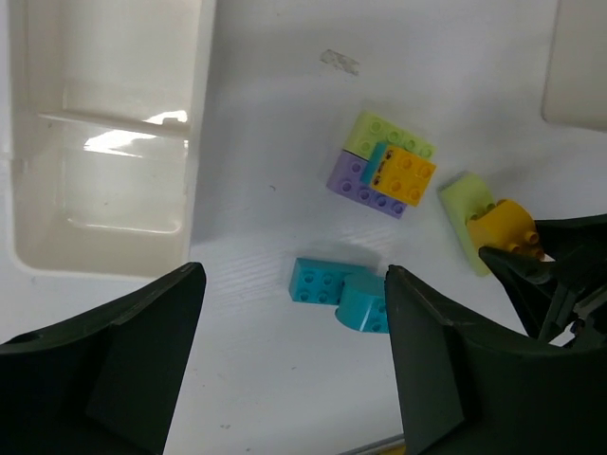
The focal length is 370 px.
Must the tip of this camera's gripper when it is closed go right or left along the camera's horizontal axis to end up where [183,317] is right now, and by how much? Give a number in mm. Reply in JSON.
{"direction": "left", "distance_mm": 35}

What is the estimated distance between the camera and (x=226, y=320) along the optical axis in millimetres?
318

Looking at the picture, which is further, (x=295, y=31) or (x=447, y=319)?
(x=295, y=31)

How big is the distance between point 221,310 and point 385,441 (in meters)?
0.249

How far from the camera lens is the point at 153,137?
0.258 metres

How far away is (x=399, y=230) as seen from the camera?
12.86 inches

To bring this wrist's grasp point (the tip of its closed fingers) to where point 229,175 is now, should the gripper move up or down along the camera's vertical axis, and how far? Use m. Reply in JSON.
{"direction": "up", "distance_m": 0.058}

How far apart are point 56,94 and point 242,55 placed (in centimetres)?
12.0

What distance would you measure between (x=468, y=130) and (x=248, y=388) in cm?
30.1

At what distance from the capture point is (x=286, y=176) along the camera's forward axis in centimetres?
28.9

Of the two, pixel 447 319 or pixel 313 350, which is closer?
pixel 447 319

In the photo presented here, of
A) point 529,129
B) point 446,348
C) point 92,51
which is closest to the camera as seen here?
point 446,348

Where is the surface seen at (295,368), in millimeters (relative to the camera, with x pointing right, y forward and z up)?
(-8, 350, -129)

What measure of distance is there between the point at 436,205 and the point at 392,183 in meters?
0.101

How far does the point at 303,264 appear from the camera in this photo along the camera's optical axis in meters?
0.303

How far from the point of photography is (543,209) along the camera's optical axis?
35.3cm

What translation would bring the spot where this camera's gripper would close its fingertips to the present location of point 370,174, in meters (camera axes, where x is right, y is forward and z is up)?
(0.054, 0.119, 0.057)

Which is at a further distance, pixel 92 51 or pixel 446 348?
pixel 92 51

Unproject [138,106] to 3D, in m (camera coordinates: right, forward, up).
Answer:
(-0.111, 0.249, 0.084)

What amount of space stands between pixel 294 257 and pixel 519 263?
6.48 inches

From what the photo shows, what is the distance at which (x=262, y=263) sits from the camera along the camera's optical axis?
0.308m

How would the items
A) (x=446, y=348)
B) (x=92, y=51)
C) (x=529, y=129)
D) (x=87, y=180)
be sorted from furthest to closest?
(x=529, y=129) → (x=87, y=180) → (x=92, y=51) → (x=446, y=348)

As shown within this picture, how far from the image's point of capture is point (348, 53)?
0.885 feet

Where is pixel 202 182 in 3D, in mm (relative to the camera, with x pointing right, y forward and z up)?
(-75, 277, 36)

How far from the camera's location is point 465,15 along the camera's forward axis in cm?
27.9

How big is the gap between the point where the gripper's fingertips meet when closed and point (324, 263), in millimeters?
165

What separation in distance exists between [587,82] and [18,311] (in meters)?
0.456
